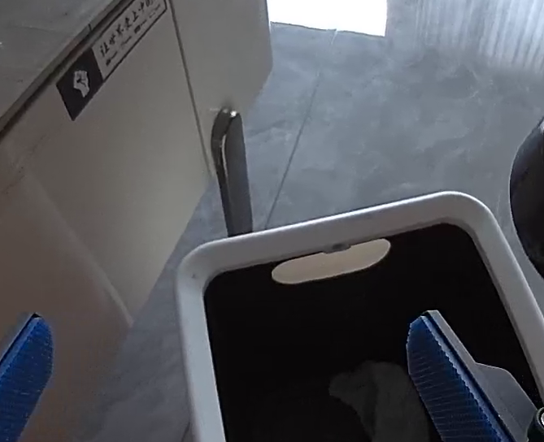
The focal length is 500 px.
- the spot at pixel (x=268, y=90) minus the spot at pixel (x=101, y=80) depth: 547 millimetres
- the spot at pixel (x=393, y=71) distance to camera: 821 millimetres
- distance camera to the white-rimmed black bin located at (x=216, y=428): 239 millimetres
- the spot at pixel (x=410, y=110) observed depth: 764 millimetres
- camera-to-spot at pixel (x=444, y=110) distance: 760 millimetres
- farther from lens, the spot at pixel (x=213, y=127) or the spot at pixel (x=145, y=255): The spot at pixel (x=213, y=127)
